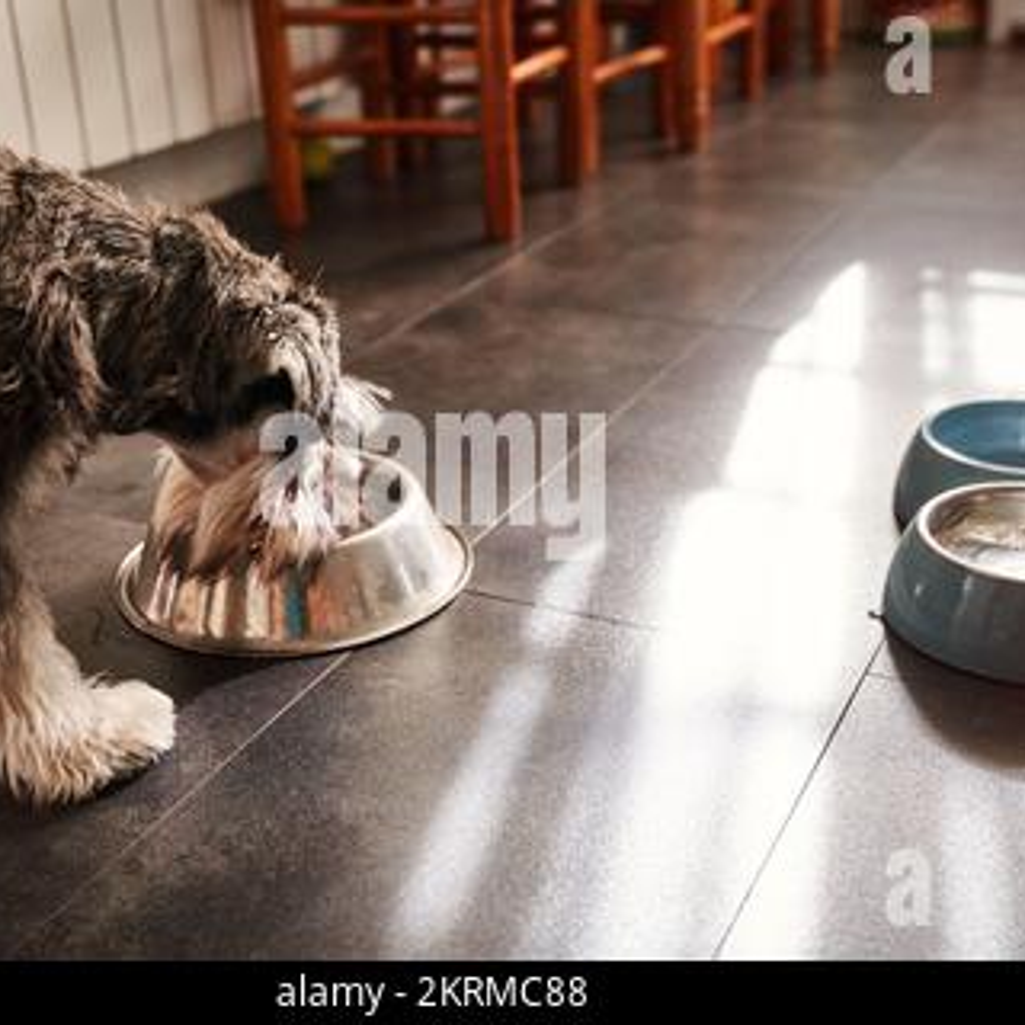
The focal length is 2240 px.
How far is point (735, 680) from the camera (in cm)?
150.7
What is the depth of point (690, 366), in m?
2.039
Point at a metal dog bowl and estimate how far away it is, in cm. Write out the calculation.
Pixel: (305, 597)
Edges: (129, 619), (472, 558)
Span in pixels = sqrt((472 - 129)**2 + (619 - 558)**2) = 348 px
Actual span ~ 24.5 cm
Depth = focal length * actual span / span in pixels = 2240 * 24.5 / 348 = 157.7 cm
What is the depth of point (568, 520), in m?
1.732
